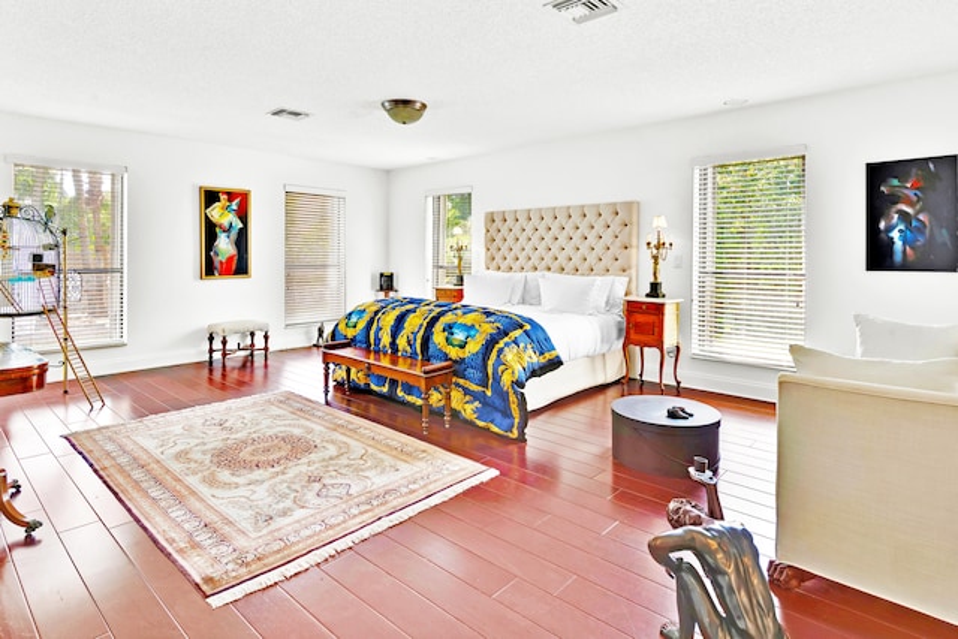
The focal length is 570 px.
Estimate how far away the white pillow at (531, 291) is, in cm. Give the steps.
Endpoints: (532, 272), (531, 305)
Actual span ≈ 36.1 cm
Apparent span = sqrt((532 - 531)^2 + (305 - 272)^2) = 33 px
Distance = focal length * actual span / apparent span = 570 * 36.1 / 33 = 623.5 cm
